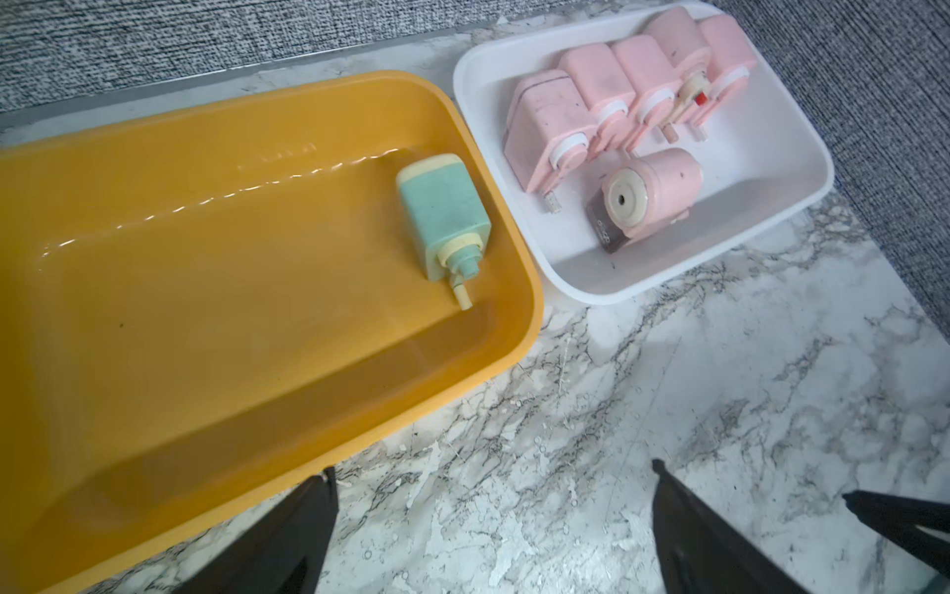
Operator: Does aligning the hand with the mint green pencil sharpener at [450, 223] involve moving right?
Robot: No
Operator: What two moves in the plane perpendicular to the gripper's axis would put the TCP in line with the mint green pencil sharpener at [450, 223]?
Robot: Left by 24mm / up by 29mm
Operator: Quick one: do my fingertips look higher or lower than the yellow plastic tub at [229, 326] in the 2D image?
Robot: Lower
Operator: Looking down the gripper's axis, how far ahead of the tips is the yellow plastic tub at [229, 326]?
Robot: 160mm
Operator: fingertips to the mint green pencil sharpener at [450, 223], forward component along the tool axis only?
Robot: 167mm
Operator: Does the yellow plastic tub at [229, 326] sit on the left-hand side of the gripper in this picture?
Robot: Yes
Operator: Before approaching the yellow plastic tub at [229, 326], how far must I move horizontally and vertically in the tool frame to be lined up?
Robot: Left by 200mm / down by 44mm
